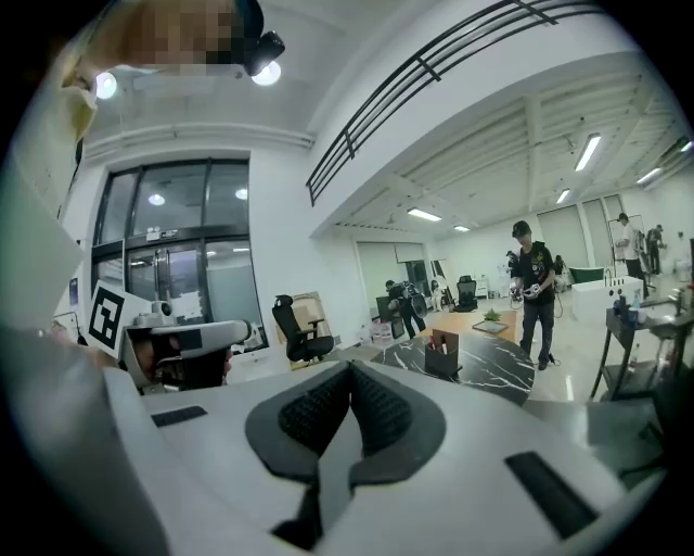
(1) camera-to-spot at x=280, y=150 minus camera-to-round black marble table seen at x=490, y=370?
Solution: 2.89 meters
(2) Where in the image do you see the pen holder, and how far from the camera (in m)?
Solution: x=439, y=356, 0.69 meters
